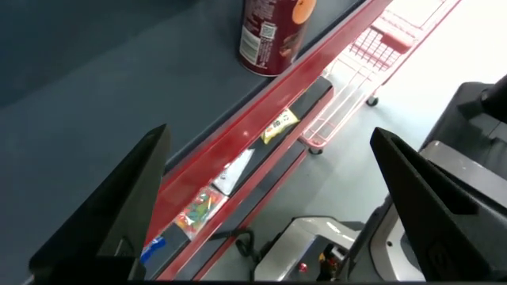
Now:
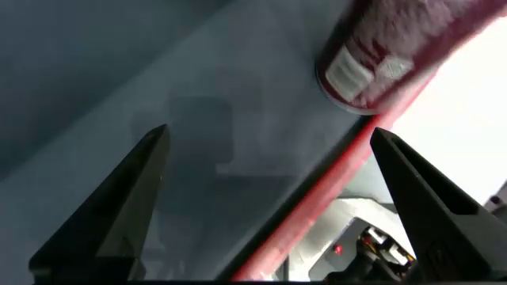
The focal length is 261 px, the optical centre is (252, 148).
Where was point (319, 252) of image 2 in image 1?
[284, 271]
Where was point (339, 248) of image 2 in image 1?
[303, 266]
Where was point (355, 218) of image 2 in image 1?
[317, 236]
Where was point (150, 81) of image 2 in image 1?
[117, 55]
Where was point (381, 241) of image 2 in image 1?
[343, 258]
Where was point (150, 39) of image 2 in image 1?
[118, 31]
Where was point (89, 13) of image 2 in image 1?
[75, 14]
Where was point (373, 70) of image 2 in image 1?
[258, 34]
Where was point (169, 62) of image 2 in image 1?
[131, 45]
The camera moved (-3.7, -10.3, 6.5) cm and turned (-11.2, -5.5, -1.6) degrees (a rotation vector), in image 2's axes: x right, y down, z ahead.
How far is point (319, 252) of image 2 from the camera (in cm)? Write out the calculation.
Match in image 1: (284, 271)
Lens distortion: small
Corrected for the turn = (284, 271) rotated by (11.2, 5.5, 1.6) degrees = (304, 216)
Disparity in y = 216 - 252 = -36 px
Pixels from centre = 216 - 148 = 68 px
Depth = (focal length * move down - pixels from centre * move ahead) / disparity = (261 * (-10.3) - 68 * 6.5) / (-36) = (-2688.3 - 442) / (-36) = -3130.3 / (-36) = 87.0 cm
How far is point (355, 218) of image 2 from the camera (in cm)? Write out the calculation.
Match in image 1: (317, 236)
Lens distortion: small
Corrected for the turn = (317, 236) rotated by (11.2, 5.5, 1.6) degrees = (339, 186)
Disparity in y = 186 - 218 = -32 px
Pixels from centre = 186 - 148 = 38 px
Depth = (focal length * move down - pixels from centre * move ahead) / disparity = (261 * (-10.3) - 38 * 6.5) / (-32) = (-2688.3 - 247) / (-32) = -2935.3 / (-32) = 91.7 cm
